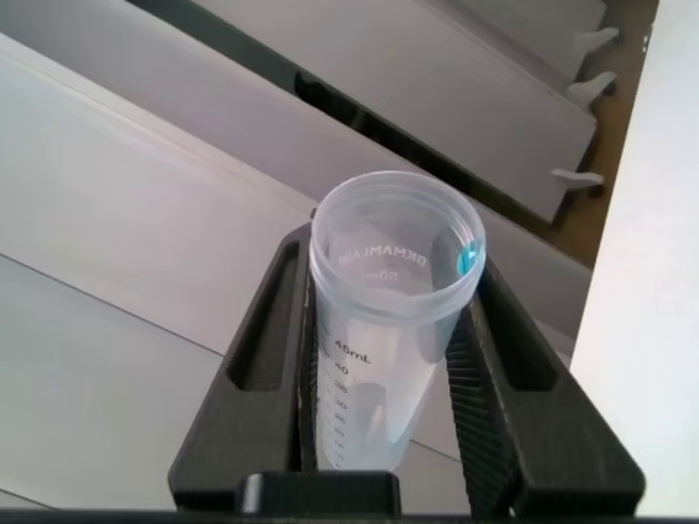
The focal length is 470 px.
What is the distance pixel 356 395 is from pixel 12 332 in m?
1.146

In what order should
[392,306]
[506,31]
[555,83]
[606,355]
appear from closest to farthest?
[392,306] → [606,355] → [555,83] → [506,31]

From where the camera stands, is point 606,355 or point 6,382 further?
point 6,382

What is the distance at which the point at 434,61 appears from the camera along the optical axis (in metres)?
1.537

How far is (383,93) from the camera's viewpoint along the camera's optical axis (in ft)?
4.961

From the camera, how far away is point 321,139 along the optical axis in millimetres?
1084

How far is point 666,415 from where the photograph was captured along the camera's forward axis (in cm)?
31.0

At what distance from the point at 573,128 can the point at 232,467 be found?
6.069 ft

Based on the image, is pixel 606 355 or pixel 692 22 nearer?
pixel 606 355

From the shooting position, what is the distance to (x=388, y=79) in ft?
4.957

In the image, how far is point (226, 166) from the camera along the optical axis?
874 millimetres

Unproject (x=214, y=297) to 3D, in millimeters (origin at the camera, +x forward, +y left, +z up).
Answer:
(1003, 290, -77)

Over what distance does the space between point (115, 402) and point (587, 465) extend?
113.6cm

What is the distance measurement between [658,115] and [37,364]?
1.167m

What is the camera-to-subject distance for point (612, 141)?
65.00 inches

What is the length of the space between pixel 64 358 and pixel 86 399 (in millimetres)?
102

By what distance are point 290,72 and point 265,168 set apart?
1.906 feet

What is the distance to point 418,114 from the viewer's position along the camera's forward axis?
1.540 meters

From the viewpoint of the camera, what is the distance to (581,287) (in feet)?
4.107

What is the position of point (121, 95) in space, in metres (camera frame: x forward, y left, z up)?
(1.027, 0.510, 0.373)

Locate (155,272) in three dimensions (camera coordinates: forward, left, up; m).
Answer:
(0.987, 0.415, -0.023)

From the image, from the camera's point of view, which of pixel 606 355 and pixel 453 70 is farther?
pixel 453 70

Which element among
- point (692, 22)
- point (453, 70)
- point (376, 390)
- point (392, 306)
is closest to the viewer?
point (392, 306)
